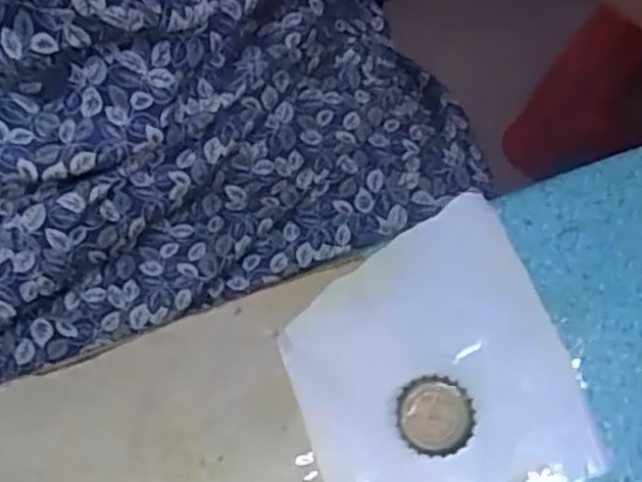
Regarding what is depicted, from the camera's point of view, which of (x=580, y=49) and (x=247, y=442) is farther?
(x=580, y=49)

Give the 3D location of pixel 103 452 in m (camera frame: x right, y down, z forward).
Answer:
(-0.077, 0.076, 0.270)

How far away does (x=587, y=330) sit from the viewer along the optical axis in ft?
0.934

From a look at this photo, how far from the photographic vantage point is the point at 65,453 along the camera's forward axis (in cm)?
27.0

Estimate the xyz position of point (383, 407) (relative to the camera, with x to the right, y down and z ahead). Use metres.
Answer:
(0.023, 0.061, 0.275)

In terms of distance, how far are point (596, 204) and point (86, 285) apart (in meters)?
0.297

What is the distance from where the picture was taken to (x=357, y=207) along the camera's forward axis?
482 millimetres

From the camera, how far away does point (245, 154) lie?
482 mm

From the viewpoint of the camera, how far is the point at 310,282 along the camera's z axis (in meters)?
0.295

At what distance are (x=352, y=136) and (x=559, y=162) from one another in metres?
0.427

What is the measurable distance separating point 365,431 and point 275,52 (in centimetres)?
24.9

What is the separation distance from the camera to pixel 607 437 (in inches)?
10.75

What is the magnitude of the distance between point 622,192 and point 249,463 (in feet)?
0.601

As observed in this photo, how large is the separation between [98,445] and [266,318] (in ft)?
0.247

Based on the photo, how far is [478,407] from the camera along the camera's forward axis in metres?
0.271

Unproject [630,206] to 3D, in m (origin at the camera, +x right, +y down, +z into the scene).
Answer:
(0.126, -0.014, 0.305)

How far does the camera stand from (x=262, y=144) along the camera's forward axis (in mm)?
487

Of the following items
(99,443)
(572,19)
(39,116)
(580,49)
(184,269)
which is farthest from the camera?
(572,19)

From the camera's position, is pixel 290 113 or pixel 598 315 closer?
pixel 598 315

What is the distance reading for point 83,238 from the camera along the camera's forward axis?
42.5cm

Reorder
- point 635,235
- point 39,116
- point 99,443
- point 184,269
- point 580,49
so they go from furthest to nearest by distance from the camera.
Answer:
point 580,49 → point 184,269 → point 39,116 → point 635,235 → point 99,443

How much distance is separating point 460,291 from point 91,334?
0.252 metres

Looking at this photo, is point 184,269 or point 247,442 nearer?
point 247,442
